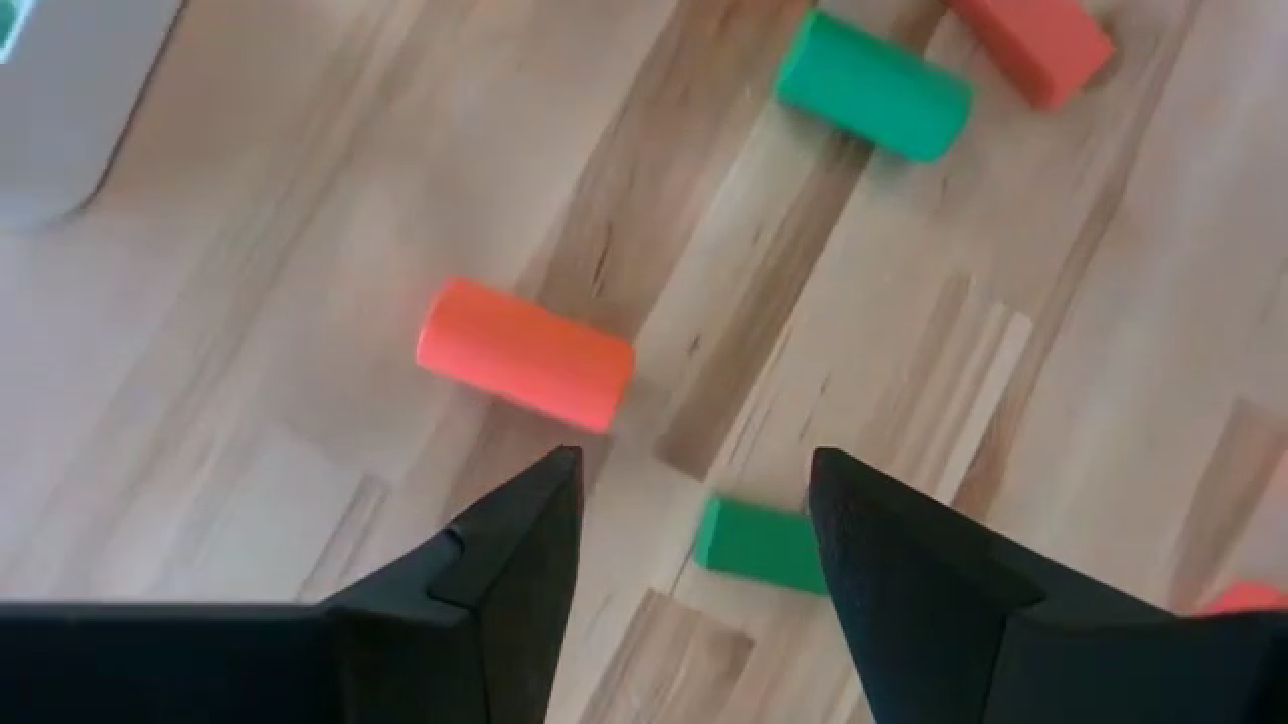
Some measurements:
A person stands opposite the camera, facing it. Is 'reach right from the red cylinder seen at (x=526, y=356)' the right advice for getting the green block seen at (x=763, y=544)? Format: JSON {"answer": "no"}
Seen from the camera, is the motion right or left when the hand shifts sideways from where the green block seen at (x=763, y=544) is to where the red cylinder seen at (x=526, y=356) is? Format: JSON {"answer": "left"}
